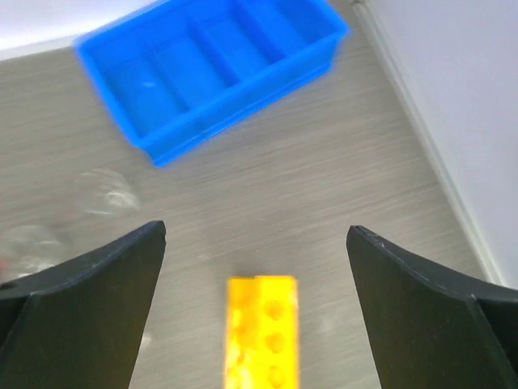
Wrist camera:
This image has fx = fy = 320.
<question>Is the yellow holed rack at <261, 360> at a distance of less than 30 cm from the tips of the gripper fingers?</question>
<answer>yep</answer>
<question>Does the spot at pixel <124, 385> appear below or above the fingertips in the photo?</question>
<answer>below</answer>
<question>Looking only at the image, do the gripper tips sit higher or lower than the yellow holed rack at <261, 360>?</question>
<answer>higher</answer>
